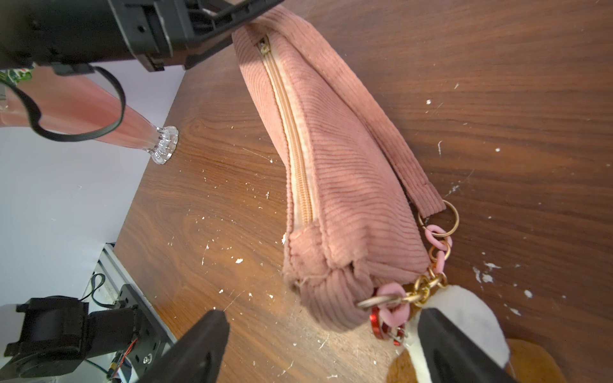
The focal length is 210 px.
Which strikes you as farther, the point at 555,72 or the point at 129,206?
the point at 129,206

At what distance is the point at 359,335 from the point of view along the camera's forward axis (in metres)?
0.20

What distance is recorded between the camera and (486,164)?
186 millimetres

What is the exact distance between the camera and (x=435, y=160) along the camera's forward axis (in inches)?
8.27

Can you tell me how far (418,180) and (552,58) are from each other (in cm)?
14.4

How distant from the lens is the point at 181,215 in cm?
43.7

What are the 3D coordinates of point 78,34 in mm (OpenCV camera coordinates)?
(-150, -93, 135)

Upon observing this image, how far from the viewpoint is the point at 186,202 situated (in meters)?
0.44

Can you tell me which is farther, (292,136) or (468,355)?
(292,136)

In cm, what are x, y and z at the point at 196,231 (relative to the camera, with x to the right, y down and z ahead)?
(-22.0, 6.7, 39.4)

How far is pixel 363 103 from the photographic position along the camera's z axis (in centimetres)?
20.3

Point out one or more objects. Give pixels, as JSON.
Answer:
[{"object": "decoration", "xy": [464, 308]}]

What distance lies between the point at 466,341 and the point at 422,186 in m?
0.16

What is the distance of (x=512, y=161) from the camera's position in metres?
0.18

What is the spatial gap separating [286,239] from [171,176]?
51.8 centimetres

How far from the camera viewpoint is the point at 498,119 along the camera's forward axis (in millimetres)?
192

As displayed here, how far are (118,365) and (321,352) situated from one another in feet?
1.25

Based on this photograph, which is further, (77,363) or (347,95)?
(77,363)
